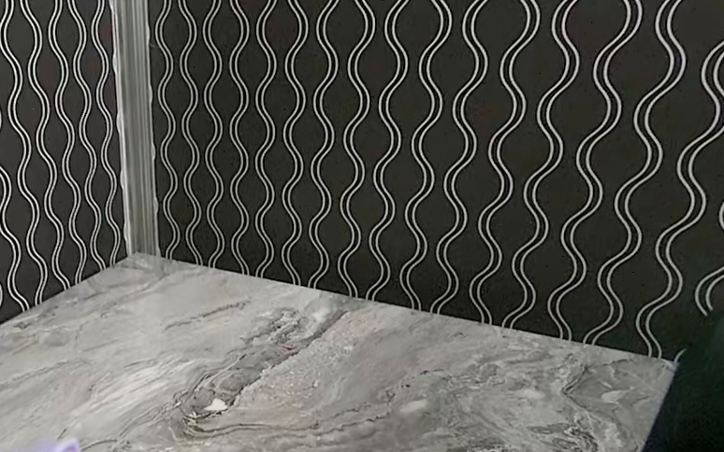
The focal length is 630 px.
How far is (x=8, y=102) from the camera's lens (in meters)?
0.700

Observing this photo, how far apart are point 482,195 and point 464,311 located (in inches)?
5.44

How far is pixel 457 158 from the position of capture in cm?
80.0

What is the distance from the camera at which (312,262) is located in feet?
2.940

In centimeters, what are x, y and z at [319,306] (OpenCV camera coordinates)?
(-5.6, 9.3, 79.5)

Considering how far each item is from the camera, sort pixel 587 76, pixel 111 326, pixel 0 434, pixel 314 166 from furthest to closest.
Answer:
pixel 314 166, pixel 587 76, pixel 111 326, pixel 0 434

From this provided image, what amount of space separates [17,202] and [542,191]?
61.4 cm

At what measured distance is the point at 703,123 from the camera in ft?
2.368

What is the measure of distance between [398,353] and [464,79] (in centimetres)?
29.2

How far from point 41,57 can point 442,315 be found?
59.8cm

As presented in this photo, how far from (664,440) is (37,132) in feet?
2.499

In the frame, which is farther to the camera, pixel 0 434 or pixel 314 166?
pixel 314 166

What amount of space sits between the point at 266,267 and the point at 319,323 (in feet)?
0.663

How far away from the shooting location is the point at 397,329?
0.754 meters

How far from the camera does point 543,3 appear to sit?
0.737 m

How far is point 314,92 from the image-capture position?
2.744ft

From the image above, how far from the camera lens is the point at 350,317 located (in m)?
0.772

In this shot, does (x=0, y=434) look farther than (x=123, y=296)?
No

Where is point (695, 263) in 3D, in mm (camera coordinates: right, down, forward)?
(309, 42, 755)

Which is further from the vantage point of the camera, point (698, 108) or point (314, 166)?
point (314, 166)

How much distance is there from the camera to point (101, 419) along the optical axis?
1.701 ft

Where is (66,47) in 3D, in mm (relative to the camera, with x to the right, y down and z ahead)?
(-387, -228, 787)

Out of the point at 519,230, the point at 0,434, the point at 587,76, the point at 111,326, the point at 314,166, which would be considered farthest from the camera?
the point at 314,166
